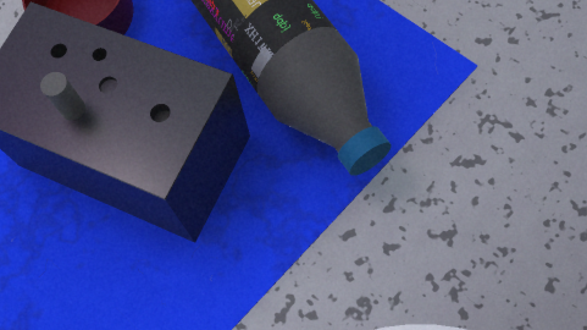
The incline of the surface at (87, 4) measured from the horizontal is 0 deg.
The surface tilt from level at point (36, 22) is 0 deg.
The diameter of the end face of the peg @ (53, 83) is 1.5 cm.
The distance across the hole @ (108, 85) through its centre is 1.1 cm.
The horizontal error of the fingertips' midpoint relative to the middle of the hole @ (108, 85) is 22.8 cm.
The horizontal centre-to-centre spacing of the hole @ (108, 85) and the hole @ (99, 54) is 2.2 cm.
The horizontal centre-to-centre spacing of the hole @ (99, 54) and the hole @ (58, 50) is 2.6 cm.
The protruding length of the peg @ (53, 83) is 2.7 cm.
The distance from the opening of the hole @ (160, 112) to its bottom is 0.8 cm.
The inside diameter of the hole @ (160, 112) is 1.2 cm.
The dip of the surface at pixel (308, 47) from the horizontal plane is 3 deg.
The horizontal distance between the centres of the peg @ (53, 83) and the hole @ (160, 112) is 5.2 cm.
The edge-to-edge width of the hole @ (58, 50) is 1.0 cm.
